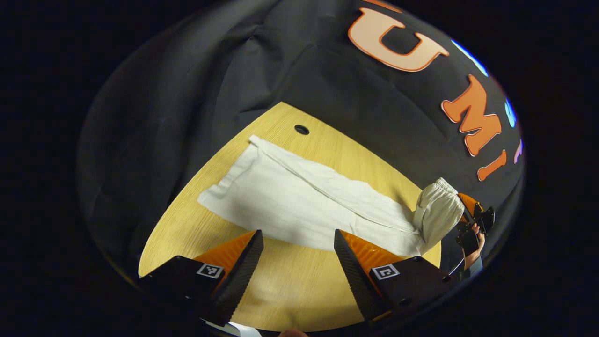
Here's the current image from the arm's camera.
**What's the depth to the point at (225, 91)?**
0.399m.

**I'd like the distance from the camera to the wooden table @ (290, 281).**
0.186m.

**I'm wondering how far the point at (297, 65) is from the wooden table @ (290, 281).**
0.694m.

